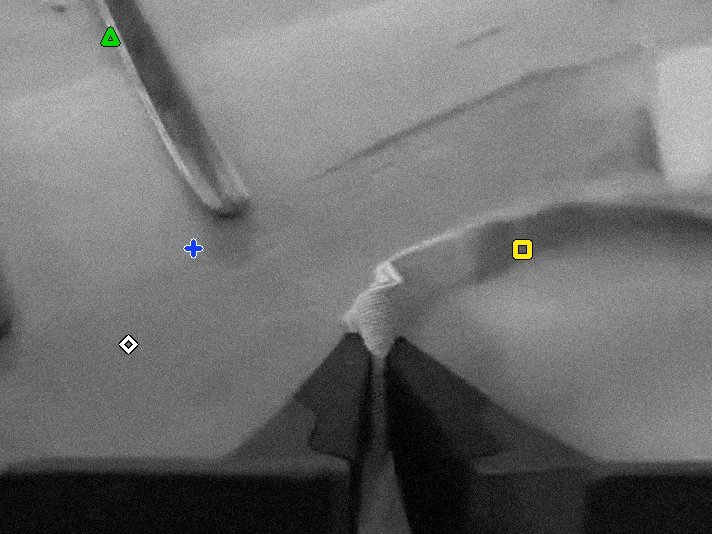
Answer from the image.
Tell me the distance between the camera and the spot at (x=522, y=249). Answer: 12.2 cm
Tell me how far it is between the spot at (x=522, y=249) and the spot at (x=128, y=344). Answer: 9.3 cm
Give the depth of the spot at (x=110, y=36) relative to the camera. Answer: 10.4 cm
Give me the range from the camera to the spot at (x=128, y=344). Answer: 9.1 cm
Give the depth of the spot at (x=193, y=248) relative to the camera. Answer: 10.0 cm
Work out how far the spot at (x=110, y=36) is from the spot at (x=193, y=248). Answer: 5.3 cm
